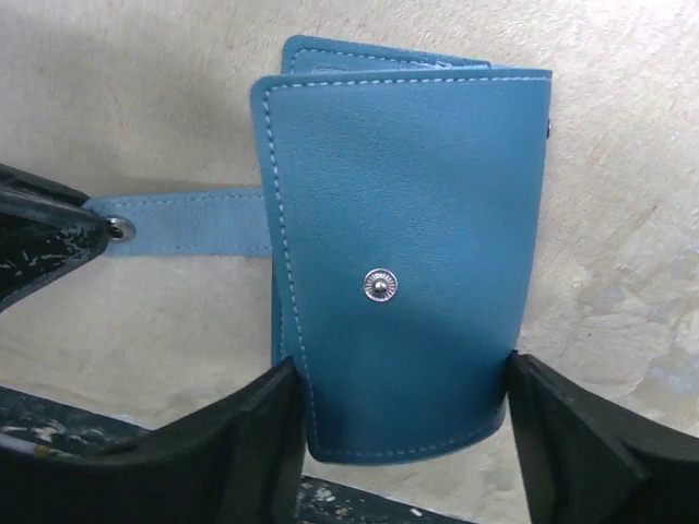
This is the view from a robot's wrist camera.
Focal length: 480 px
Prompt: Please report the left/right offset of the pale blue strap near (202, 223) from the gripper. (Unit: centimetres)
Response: Left by 6.3 cm

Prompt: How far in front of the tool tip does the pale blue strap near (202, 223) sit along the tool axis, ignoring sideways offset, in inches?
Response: 1.3 in

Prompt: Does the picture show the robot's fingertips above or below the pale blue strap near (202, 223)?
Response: Below

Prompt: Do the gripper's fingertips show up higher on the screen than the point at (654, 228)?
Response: No

